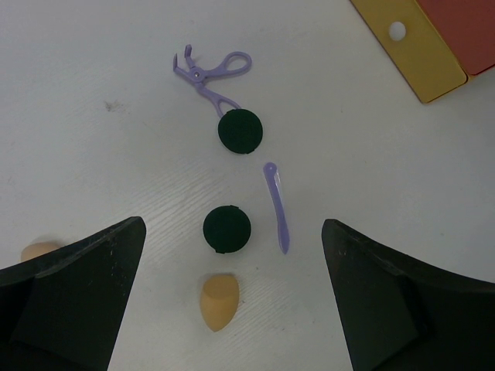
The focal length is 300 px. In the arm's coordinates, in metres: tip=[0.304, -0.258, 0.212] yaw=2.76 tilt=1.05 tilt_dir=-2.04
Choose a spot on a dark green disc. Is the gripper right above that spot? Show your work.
Dark green disc: at (226, 226)
Spot straight below the gripper: (216, 233)
Offset right in the image ≈ 0.011 m
Offset up in the image ≈ 0.009 m
Image right, in the arm's axes = (cos(yaw), sin(yaw)) = (cos(2.76), sin(2.76)) = (-0.928, 0.372)
Image up, in the arm's axes = (-sin(yaw), cos(yaw)) = (-0.372, -0.928)
Move = offset right × image right + offset up × image up = 0.011 × (-0.928, 0.372) + 0.009 × (-0.372, -0.928) = (-0.014, -0.004) m
Goal = tip + move = (0.304, -0.258) + (-0.014, -0.004) = (0.290, -0.262) m
Length of the move = √((-0.014)² + (-0.004)²) = 0.015 m
Lined up (within 0.02 m)? 0.015 < 0.02, so yes
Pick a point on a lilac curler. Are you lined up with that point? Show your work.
Lilac curler: at (271, 170)
Spot straight below the gripper: (216, 233)
Offset right in the image ≈ 0.062 m
Offset up in the image ≈ 0.072 m
Image right, in the arm's axes = (cos(yaw), sin(yaw)) = (cos(2.76), sin(2.76)) = (-0.928, 0.372)
Image up, in the arm's axes = (-sin(yaw), cos(yaw)) = (-0.372, -0.928)
Move = offset right × image right + offset up × image up = 0.062 × (-0.928, 0.372) + 0.072 × (-0.372, -0.928) = (-0.084, -0.044) m
Goal = tip + move = (0.304, -0.258) + (-0.084, -0.044) = (0.220, -0.302) m
Length of the move = √((-0.084)² + (-0.044)²) = 0.095 m
Lined up (within 0.02 m)? 0.095 ≥ 0.02, so no
